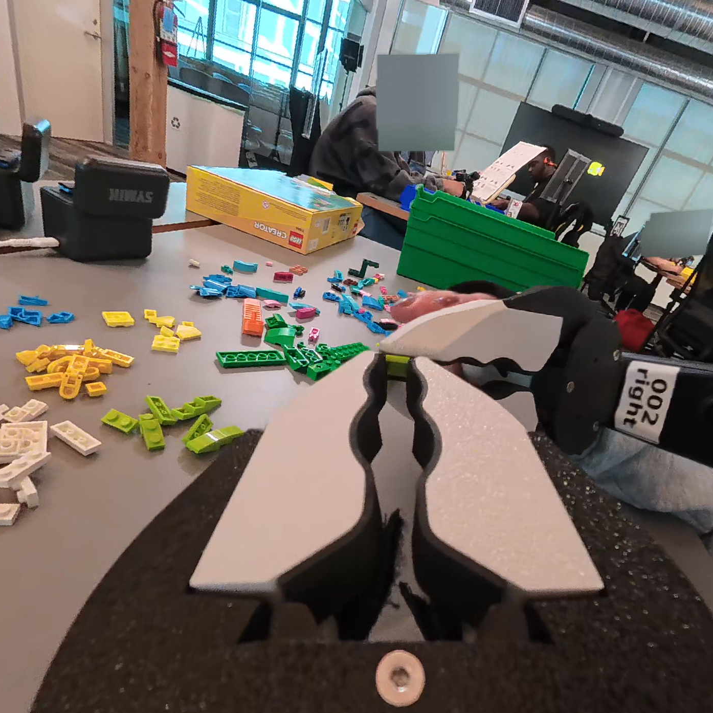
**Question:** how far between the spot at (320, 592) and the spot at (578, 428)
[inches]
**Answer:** 7

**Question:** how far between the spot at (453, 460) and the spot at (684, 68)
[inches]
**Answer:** 269

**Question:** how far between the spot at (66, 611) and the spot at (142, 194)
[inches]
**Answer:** 14

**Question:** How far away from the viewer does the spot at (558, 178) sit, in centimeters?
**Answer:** 266

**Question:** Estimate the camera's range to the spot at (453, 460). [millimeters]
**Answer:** 83

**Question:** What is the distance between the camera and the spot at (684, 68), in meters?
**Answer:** 4.72

